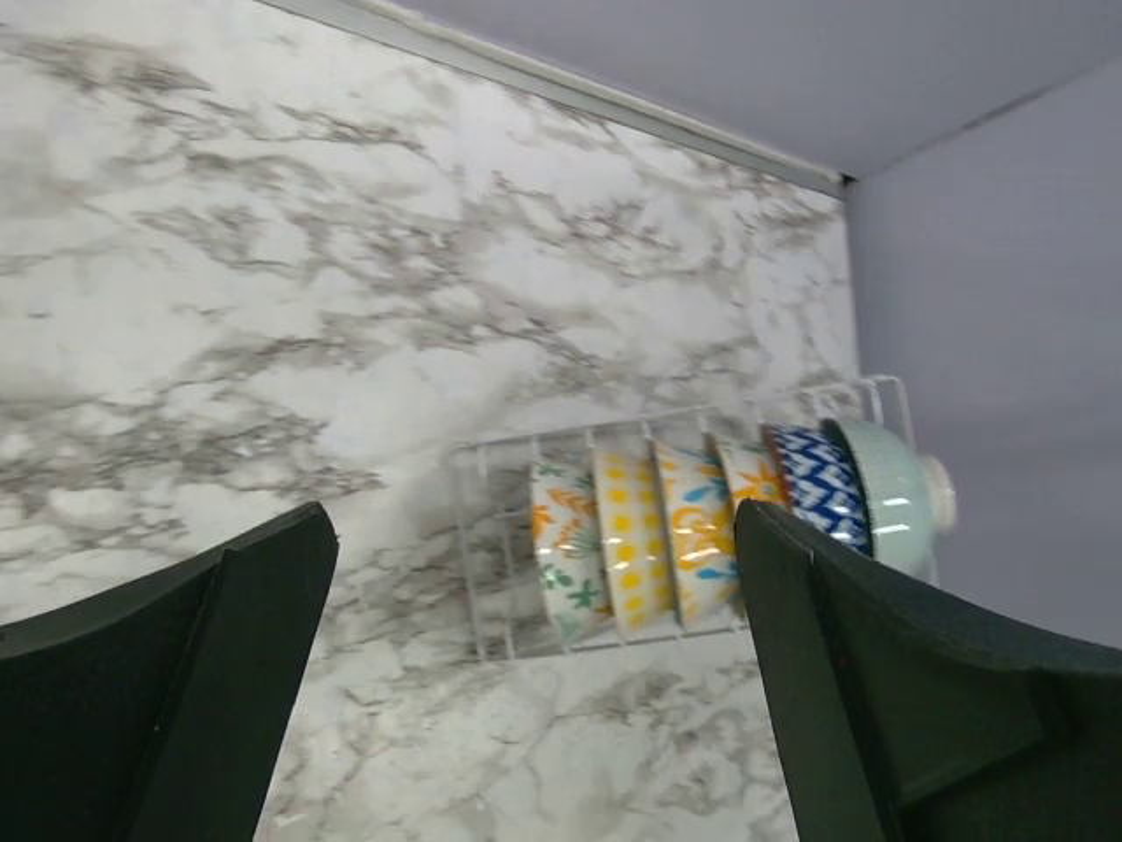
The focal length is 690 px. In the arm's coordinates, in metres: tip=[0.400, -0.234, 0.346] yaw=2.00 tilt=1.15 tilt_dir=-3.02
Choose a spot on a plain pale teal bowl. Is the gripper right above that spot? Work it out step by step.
Plain pale teal bowl: at (908, 492)
Spot straight below the gripper: (251, 545)
Error right in the image ~ 0.292 m
Error up in the image ~ 0.026 m
Image right, in the arm's axes = (cos(yaw), sin(yaw)) = (cos(2.00), sin(2.00)) = (-0.416, 0.909)
Image up, in the arm's axes = (-sin(yaw), cos(yaw)) = (-0.909, -0.416)
Move = error right * image right + error up * image up = 0.292 * (-0.416, 0.909) + 0.026 * (-0.909, -0.416) = (-0.145, 0.255) m
Target = tip + move = (0.400, -0.234) + (-0.145, 0.255) = (0.255, 0.021) m
Distance to move = sqrt((-0.145)**2 + 0.255**2) = 0.293 m
Lined up (within 0.02 m)? 0.293 >= 0.02, so no
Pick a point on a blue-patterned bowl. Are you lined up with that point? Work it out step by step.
Blue-patterned bowl: at (819, 478)
Spot straight below the gripper: (251, 545)
Error right in the image ~ 0.247 m
Error up in the image ~ 0.033 m
Image right, in the arm's axes = (cos(yaw), sin(yaw)) = (cos(2.00), sin(2.00)) = (-0.416, 0.909)
Image up, in the arm's axes = (-sin(yaw), cos(yaw)) = (-0.909, -0.416)
Move = error right * image right + error up * image up = 0.247 * (-0.416, 0.909) + 0.033 * (-0.909, -0.416) = (-0.133, 0.211) m
Target = tip + move = (0.400, -0.234) + (-0.133, 0.211) = (0.267, -0.023) m
Distance to move = sqrt((-0.133)**2 + 0.211**2) = 0.249 m
Lined up (within 0.02 m)? 0.249 >= 0.02, so no
